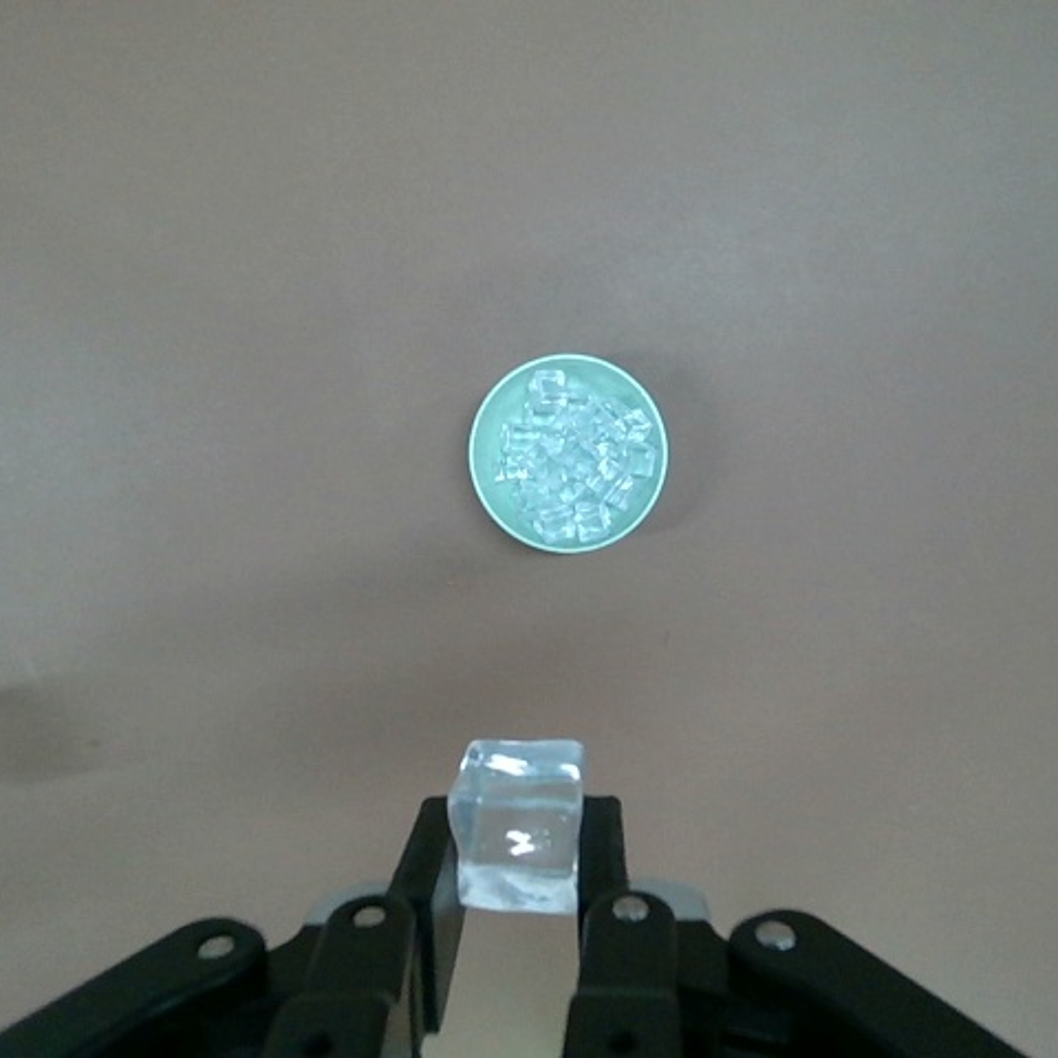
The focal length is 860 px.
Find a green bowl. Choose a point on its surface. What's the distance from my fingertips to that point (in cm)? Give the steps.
Where the fingertips would meet: at (519, 843), depth ≈ 16.4 cm
Green bowl: at (567, 459), depth ≈ 59.4 cm
Forward = object depth - fingertip depth = 59.4 - 16.4 = 43.0 cm
Right of the fingertips ≈ 0.5 cm
Down from the fingertips ≈ -11.0 cm
Straight-line distance = √(forward² + right² + down²) = √(43.0² + 0.5² + (-11.0)²) = 44.4 cm
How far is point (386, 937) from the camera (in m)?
0.112
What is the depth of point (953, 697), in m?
0.648
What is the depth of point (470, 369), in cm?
62.0
